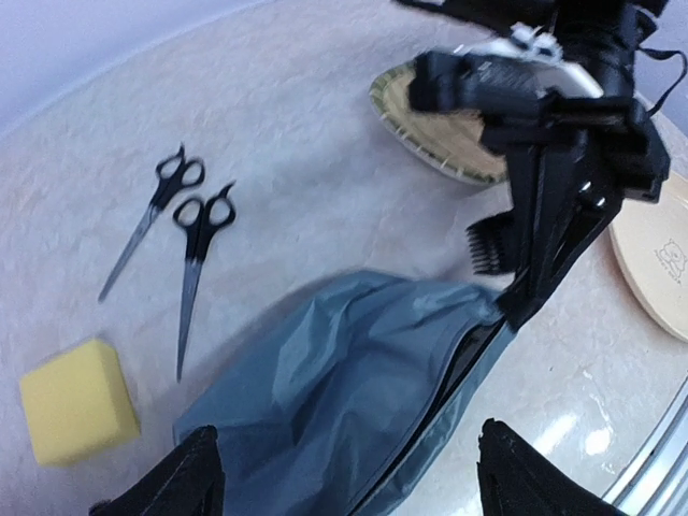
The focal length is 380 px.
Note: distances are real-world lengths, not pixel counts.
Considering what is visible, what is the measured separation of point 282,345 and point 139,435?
0.135m

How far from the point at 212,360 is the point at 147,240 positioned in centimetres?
12.2

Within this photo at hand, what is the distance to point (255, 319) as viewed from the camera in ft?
0.850

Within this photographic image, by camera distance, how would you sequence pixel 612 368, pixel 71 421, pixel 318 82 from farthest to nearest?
pixel 318 82
pixel 612 368
pixel 71 421

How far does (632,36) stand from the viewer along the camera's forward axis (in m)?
0.149

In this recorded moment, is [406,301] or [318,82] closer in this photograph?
[406,301]

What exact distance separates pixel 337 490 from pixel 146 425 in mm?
157

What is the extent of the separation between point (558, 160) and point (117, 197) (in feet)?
1.155

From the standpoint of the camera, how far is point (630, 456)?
0.203 m

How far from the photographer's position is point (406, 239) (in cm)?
28.9

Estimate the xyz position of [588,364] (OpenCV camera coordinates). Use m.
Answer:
(0.184, 0.080, 0.239)

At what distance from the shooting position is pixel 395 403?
0.154 m

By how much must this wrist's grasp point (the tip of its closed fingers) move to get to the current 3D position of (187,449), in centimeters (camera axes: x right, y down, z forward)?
(-3.9, -0.5, -1.7)

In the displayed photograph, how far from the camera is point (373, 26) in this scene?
445 mm

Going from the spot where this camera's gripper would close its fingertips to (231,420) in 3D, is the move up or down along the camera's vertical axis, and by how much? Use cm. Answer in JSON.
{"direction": "down", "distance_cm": 3.1}

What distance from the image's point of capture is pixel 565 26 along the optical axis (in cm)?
16.7

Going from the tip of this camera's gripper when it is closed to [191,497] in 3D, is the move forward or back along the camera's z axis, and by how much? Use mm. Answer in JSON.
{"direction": "back", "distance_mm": 20}

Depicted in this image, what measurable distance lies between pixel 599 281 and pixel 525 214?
6.35 inches

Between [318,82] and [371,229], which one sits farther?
[318,82]

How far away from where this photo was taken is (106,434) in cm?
18.9

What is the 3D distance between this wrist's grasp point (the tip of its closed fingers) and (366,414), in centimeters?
6.5

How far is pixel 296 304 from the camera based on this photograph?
0.265 meters

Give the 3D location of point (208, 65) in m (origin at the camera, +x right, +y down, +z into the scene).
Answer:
(-0.169, -0.239, 0.407)

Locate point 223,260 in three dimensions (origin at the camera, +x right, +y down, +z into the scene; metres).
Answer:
(-0.093, 0.001, 0.281)

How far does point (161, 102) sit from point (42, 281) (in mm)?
234

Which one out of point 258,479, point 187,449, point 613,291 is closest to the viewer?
point 187,449

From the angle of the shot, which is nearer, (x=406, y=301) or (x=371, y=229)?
(x=406, y=301)
